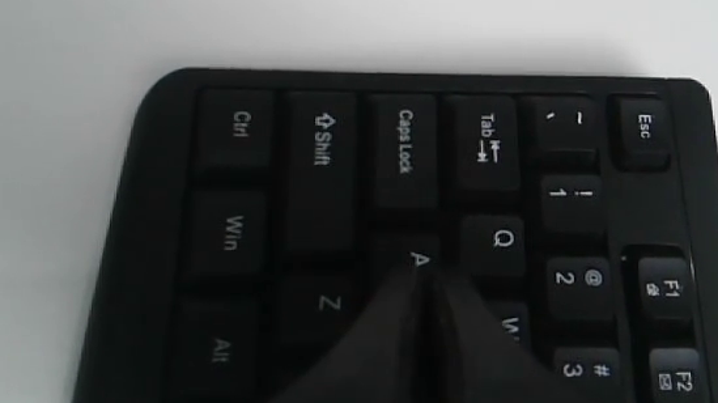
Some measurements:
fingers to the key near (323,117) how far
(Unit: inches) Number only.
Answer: 2.3
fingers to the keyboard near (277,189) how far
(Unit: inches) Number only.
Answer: 1.9
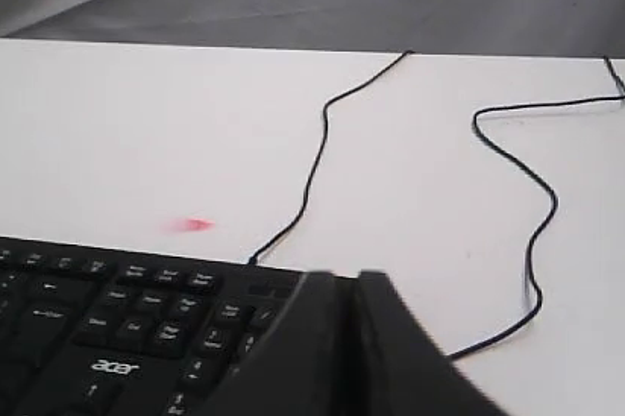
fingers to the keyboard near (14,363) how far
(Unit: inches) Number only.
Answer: 10.7
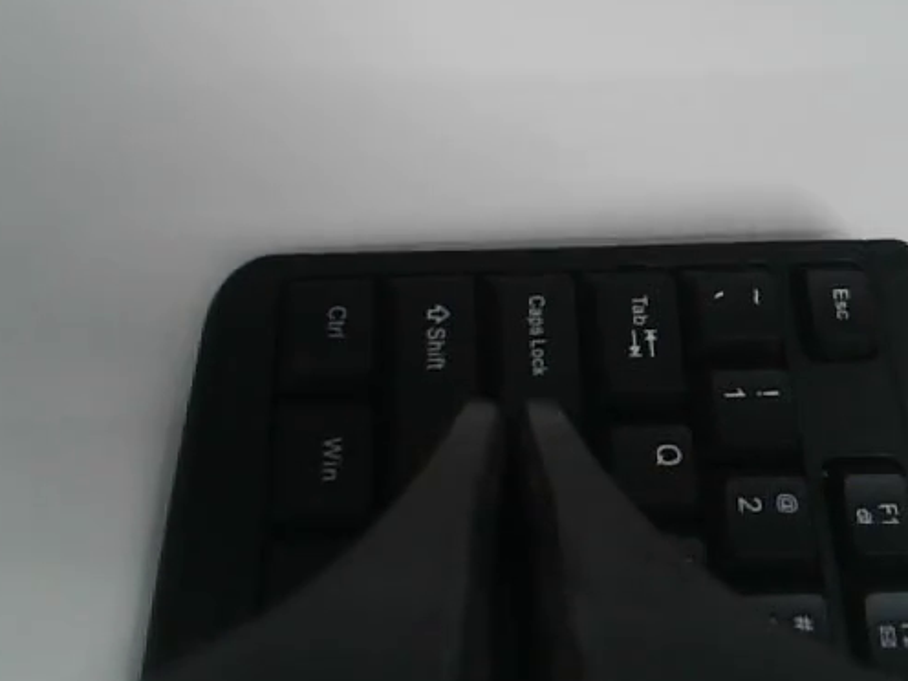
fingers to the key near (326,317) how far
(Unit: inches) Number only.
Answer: 2.5
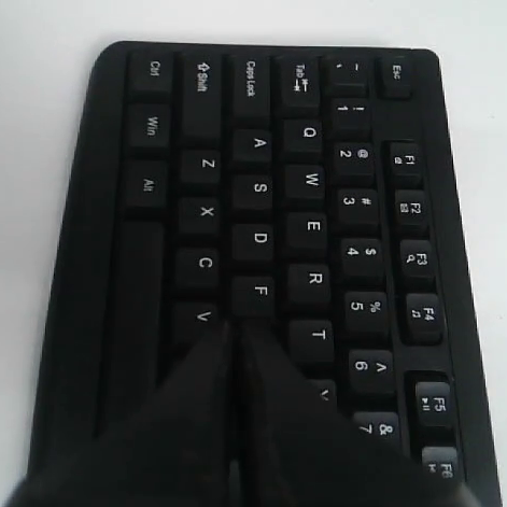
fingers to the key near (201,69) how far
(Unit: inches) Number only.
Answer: 5.2
